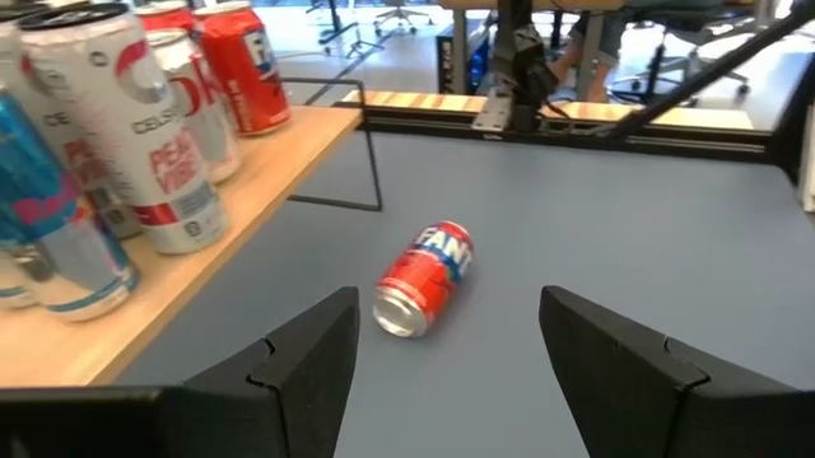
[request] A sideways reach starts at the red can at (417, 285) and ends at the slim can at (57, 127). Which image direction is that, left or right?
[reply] left
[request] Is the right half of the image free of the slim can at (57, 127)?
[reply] yes
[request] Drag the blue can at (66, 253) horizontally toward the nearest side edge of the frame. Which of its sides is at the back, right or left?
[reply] right
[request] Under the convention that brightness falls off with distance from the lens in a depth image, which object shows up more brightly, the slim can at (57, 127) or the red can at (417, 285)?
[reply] the slim can
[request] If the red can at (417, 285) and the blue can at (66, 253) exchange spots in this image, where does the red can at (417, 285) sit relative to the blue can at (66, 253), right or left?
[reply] left
